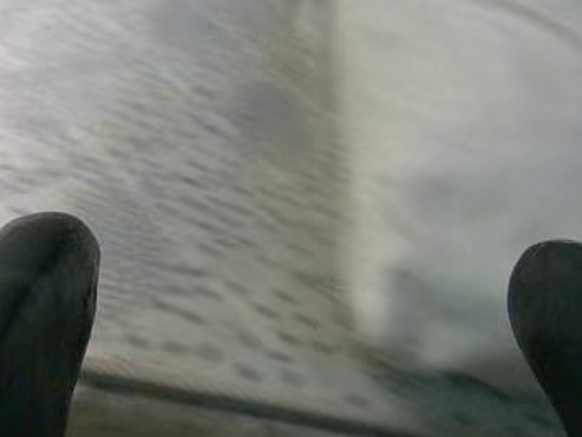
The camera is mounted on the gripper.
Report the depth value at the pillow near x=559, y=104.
~30.2 cm

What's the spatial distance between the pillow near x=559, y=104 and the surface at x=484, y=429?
~15.7 cm

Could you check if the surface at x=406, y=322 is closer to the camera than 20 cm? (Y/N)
N

